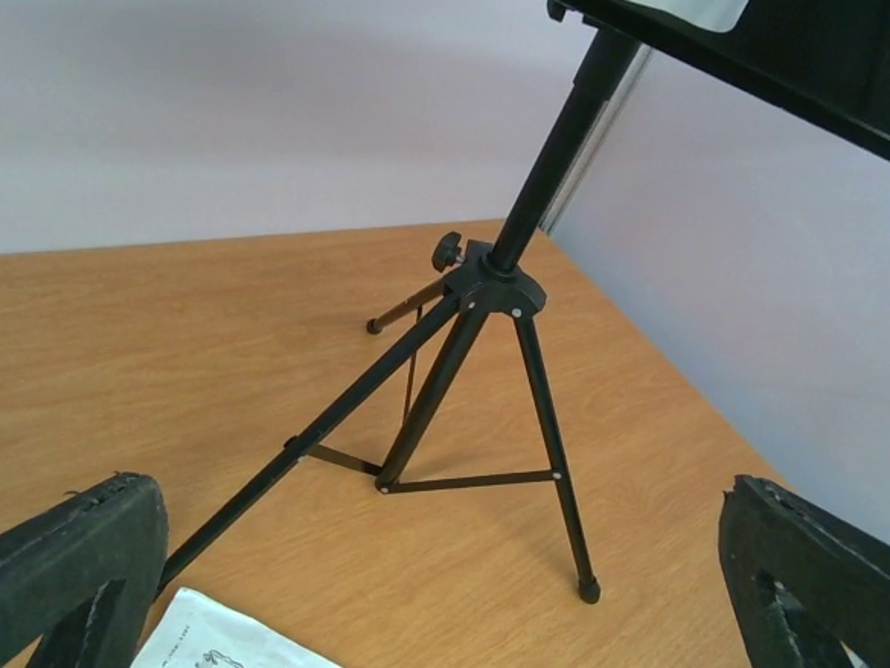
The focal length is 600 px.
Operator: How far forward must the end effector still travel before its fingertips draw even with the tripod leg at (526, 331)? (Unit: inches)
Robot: 10.6in more.
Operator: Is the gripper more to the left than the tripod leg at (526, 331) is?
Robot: Yes
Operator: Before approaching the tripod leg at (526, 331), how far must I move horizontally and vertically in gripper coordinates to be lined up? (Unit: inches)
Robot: Shift 2.0in to the right and 4.6in down.
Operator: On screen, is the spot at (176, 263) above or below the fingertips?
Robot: The spot at (176, 263) appears above the fingertips in the photo.
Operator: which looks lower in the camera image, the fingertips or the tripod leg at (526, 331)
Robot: In the camera image, the fingertips appear lower than the tripod leg at (526, 331).
